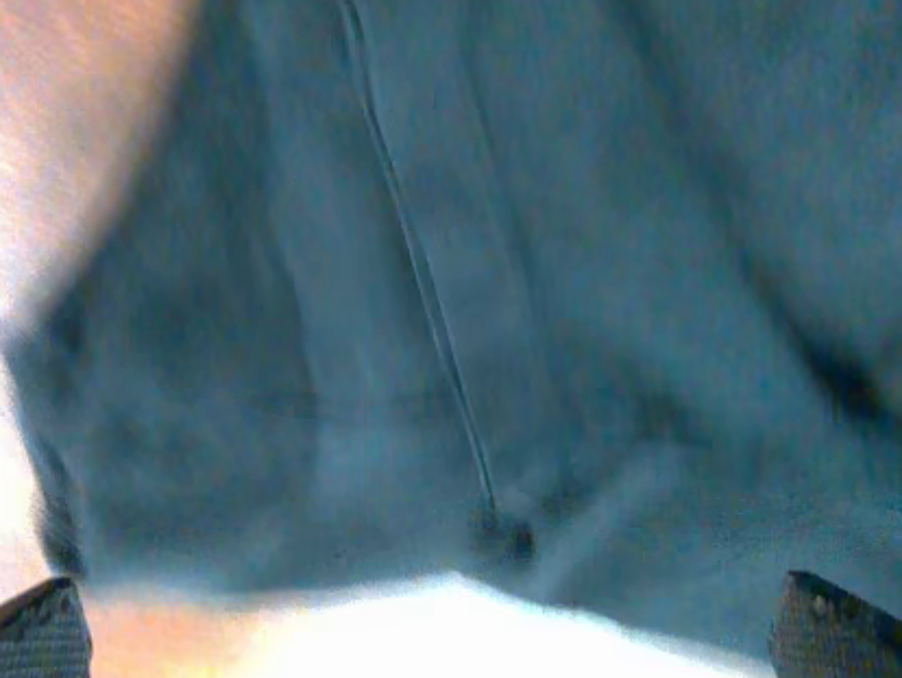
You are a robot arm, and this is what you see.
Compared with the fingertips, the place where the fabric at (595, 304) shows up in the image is higher.
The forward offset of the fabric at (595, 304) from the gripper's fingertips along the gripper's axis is 0.12 m.
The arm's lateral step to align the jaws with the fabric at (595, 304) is 0.05 m right.
